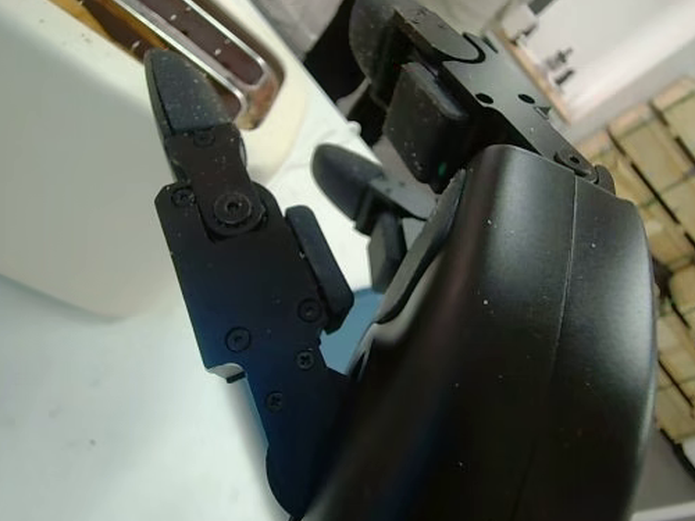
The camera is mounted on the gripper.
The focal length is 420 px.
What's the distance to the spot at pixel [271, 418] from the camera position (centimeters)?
About 7.0 cm.
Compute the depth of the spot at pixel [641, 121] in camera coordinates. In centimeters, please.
Looks like 263.8 cm.
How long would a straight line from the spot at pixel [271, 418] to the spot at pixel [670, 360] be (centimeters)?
Close to 394.0 cm.
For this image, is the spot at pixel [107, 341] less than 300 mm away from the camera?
yes
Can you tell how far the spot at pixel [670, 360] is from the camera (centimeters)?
308.3 cm or so.
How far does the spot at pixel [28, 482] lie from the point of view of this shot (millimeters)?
Estimated at 205 mm.
